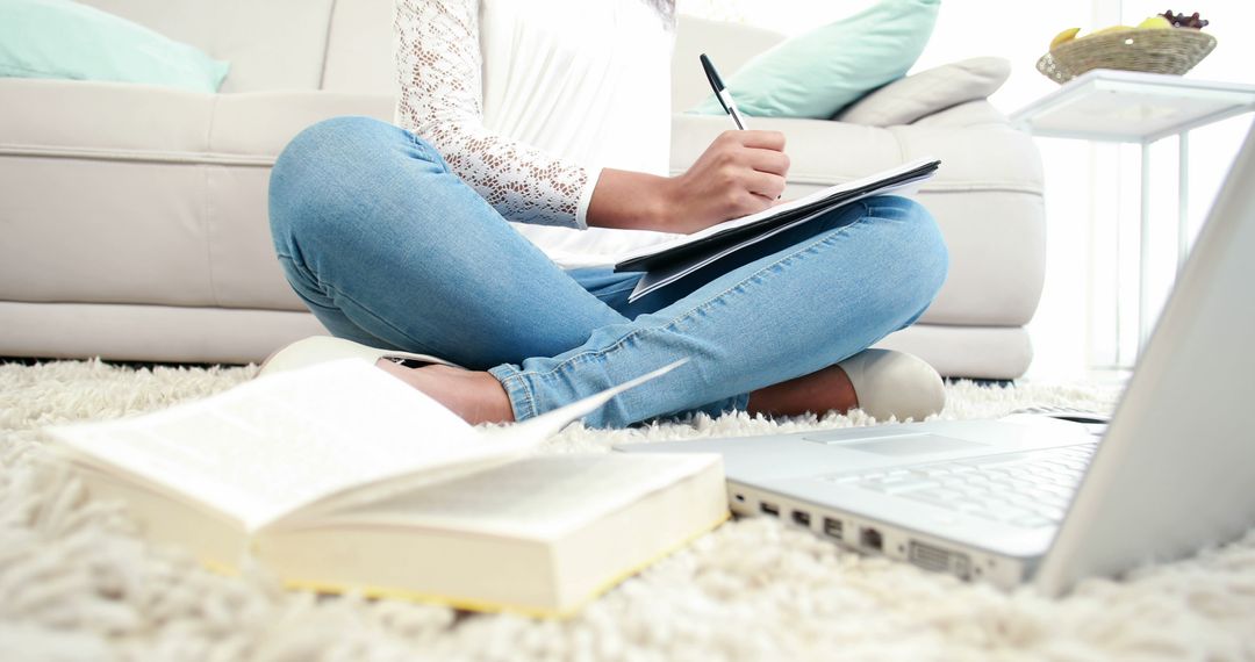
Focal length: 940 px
Which of the woven fruit basket @ (x=1128, y=52) or the open book @ (x=395, y=490) is the shorter distance from the camera?
open book

Figure out the length of the woven fruit basket @ (x=1128, y=52). (Unit: centimeters)
31.7

Need the open book @ (x=395, y=490)'s length. (Unit: centimeters)
27.3

How far from the camera would you say the laptop keyboard @ (x=988, y=484) is? (Unit: centimeters)
45.2

depth of the white pillow @ (x=927, y=92)
(Unit: centimeters)
147.0

